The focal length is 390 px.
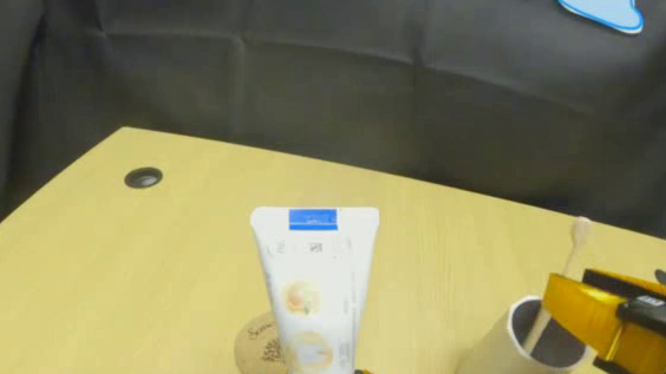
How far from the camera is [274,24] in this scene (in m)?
0.65

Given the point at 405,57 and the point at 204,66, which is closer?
the point at 405,57

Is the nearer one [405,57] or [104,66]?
[405,57]

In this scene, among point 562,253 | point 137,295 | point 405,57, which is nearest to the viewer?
point 137,295

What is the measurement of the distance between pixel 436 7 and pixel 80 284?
71.4 cm

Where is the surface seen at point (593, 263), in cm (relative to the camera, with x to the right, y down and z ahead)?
(44.0, 13.6, 51.5)

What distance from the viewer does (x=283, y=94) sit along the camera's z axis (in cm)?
71.4

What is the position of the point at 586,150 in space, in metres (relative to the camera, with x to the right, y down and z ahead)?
(0.506, -0.094, 0.634)

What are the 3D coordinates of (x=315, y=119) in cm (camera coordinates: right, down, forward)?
(-3.3, -14.9, 72.6)

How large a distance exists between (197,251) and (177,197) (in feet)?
0.43

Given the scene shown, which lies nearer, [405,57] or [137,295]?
[137,295]

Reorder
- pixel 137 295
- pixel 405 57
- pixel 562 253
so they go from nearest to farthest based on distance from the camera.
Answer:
pixel 137 295
pixel 562 253
pixel 405 57

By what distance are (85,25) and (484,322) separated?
1.03 meters

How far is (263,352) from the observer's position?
0.32m

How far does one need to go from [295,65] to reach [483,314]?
574mm

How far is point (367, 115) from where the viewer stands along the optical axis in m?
0.70

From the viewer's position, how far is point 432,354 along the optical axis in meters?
0.34

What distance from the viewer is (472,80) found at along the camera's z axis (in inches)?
24.88

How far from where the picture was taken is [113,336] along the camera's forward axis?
295 mm

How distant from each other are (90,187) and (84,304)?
0.25m

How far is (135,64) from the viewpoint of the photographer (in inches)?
28.49

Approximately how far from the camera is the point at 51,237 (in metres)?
0.39

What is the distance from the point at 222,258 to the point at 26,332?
0.25 meters
